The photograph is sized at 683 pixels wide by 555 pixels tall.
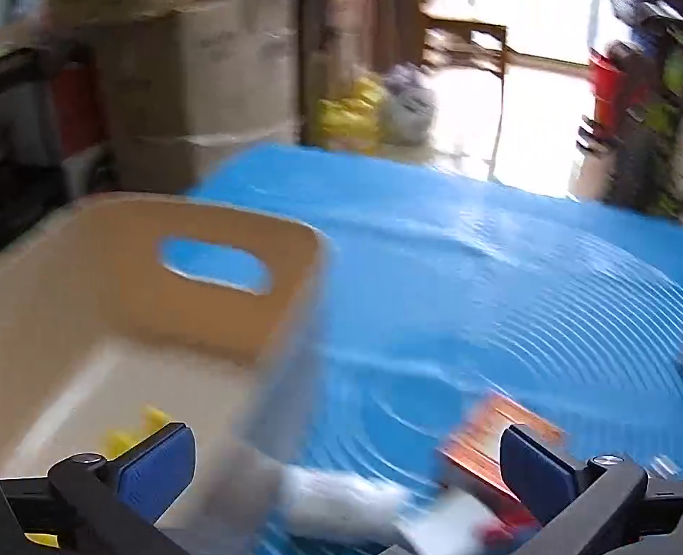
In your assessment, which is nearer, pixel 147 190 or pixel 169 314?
pixel 169 314

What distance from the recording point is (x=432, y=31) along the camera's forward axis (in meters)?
1.77

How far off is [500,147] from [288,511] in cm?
174.9

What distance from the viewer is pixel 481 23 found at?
5.437ft

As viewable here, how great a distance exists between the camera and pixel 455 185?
588 millimetres

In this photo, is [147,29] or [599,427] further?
[147,29]

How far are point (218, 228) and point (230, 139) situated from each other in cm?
77.1

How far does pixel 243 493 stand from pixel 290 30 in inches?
44.51

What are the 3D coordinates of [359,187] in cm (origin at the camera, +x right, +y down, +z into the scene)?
(1.9, -9.9, 58.5)

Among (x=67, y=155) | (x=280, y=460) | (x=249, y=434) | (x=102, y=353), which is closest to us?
(x=249, y=434)

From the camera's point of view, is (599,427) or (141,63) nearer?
(599,427)

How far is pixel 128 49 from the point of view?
880 mm

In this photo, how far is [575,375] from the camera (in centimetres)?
35.7

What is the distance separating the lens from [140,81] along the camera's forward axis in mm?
913

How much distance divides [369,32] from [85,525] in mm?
1896

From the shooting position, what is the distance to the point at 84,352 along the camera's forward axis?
14.12 inches

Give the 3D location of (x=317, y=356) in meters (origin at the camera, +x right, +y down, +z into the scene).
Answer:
(-0.014, 0.045, 0.300)

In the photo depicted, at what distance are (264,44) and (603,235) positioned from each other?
2.729 ft

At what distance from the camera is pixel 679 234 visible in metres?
0.51

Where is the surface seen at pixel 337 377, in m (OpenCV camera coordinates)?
(-0.003, 0.069, 0.364)

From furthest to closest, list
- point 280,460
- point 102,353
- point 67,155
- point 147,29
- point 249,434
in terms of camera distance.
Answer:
point 67,155 > point 147,29 > point 102,353 > point 280,460 > point 249,434

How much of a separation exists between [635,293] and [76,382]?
0.47 m

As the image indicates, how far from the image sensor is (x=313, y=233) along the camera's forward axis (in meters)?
0.30
